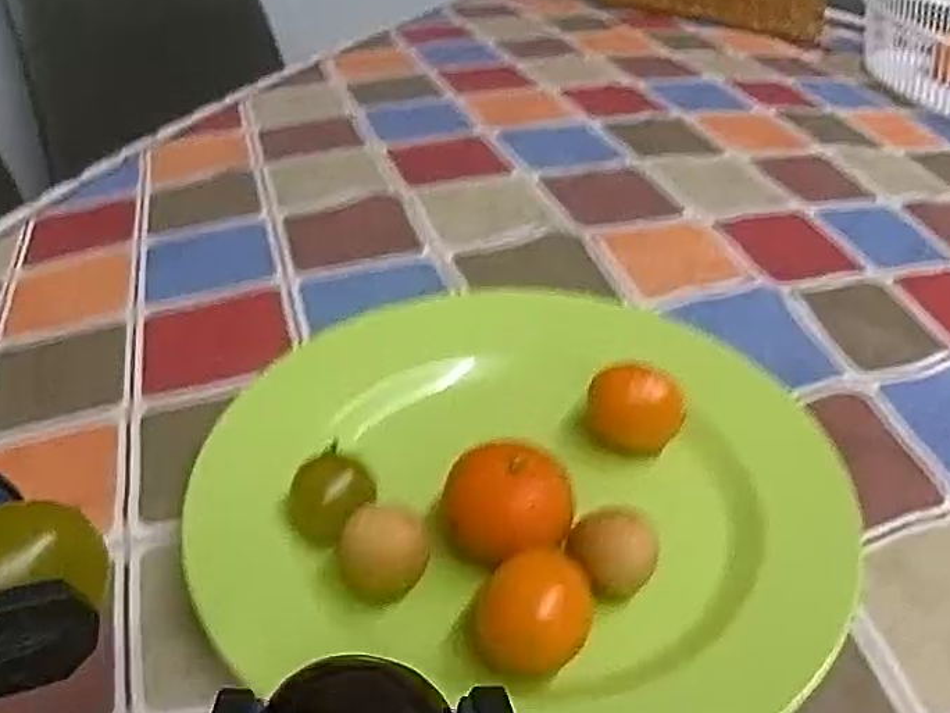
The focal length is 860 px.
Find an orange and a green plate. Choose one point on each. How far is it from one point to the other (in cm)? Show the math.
Orange: at (504, 498), depth ≈ 24.8 cm
Green plate: at (682, 674), depth ≈ 22.2 cm
Difference across the image ≈ 6.8 cm
Depth difference = 24.8 − 22.2 = 2.6 cm
Straight-line distance = √(difference across the image² + depth difference²) = √(6.8² + 2.6²) = 7.3 cm
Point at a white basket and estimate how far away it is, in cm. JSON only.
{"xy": [929, 46], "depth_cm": 55.8}
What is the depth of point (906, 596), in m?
0.243
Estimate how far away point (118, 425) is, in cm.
34.1
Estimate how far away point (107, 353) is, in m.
0.381
